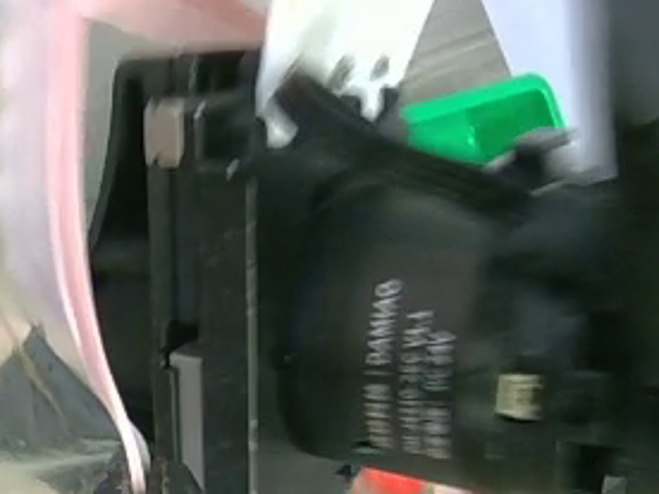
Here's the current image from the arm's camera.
Q1. Give the depth of the point at (471,106) relative to the camera.
A1. around 637mm

Q2. How far is the point at (122,213) from where the picture was taken?
A2. around 178mm

Q3. How far does the point at (440,466) lie from the point of view of this shot?
A3. around 158mm

Q4. Where along the depth axis is the point at (610,342), counting from the camera?
A4. around 143mm

Q5. The point at (471,106) to the point at (440,466), how far?
A5. around 500mm

